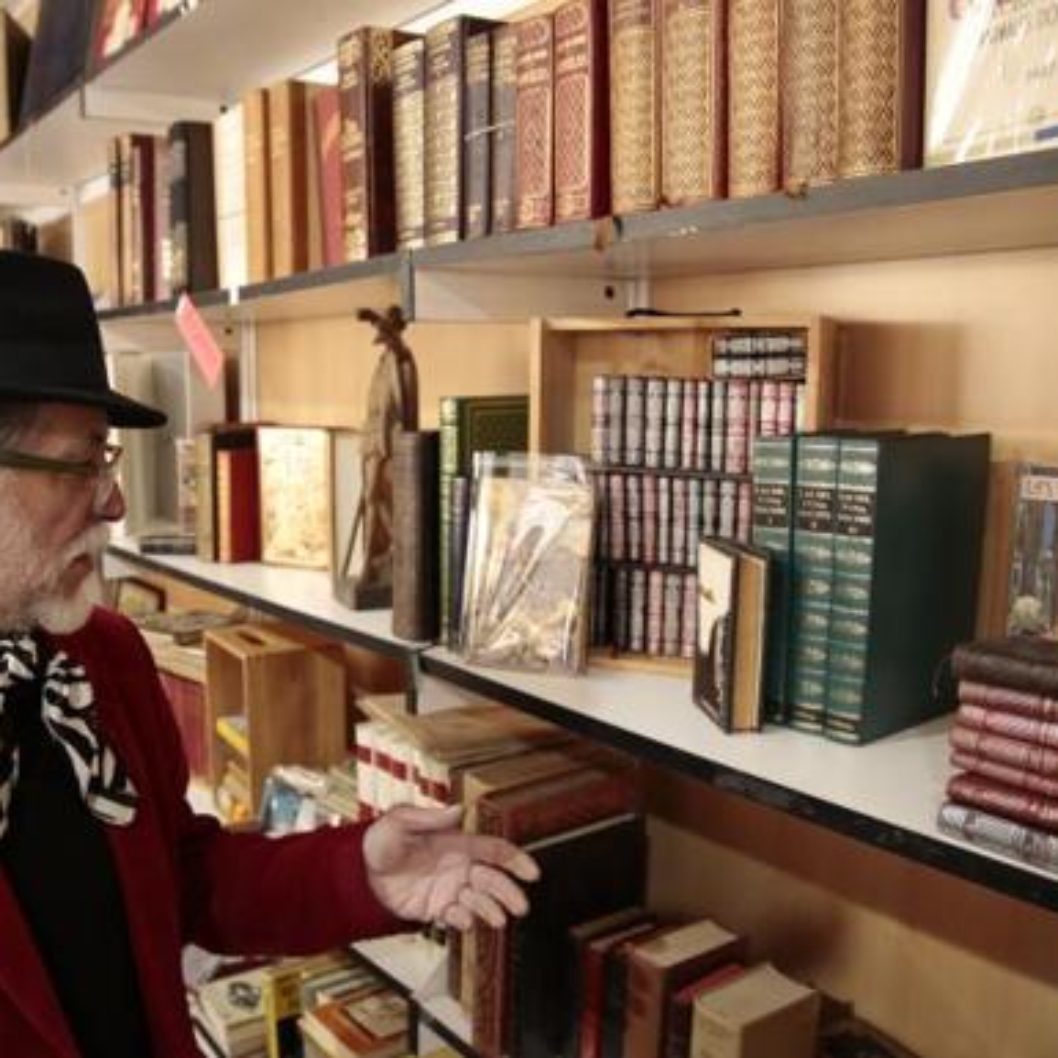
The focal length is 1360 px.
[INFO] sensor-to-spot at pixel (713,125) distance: 111.7 cm
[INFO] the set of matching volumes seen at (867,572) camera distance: 107.5 cm
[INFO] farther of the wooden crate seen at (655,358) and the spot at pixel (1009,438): the wooden crate seen at (655,358)
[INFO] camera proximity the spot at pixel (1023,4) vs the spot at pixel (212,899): the spot at pixel (1023,4)
